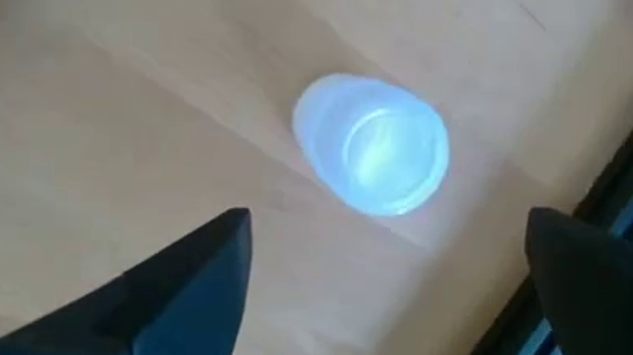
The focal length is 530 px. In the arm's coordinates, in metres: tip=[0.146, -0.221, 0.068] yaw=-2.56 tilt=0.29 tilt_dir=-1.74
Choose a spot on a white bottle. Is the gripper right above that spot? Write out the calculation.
White bottle: pixel (368, 131)
Going straight down, the gripper lands at: (362, 212)
Error right in the picture ≈ 0.001 m
Error up in the picture ≈ 0.020 m
Picture right, in the arm's axes = (cos(yaw), sin(yaw)) = (cos(-2.56), sin(-2.56)) = (-0.836, -0.549)
Picture up, in the arm's axes = (-sin(yaw), cos(yaw)) = (0.549, -0.836)
Move = error right × picture right + error up × picture up = 0.001 × (-0.836, -0.549) + 0.020 × (0.549, -0.836) = (0.010, -0.017) m
Target = tip + move = (0.146, -0.221) + (0.010, -0.017) = (0.156, -0.238) m
Distance to move = √(0.010² + (-0.017)²) = 0.01972 m
Lined up (within 0.02 m)? 0.01972 < 0.02, so yes
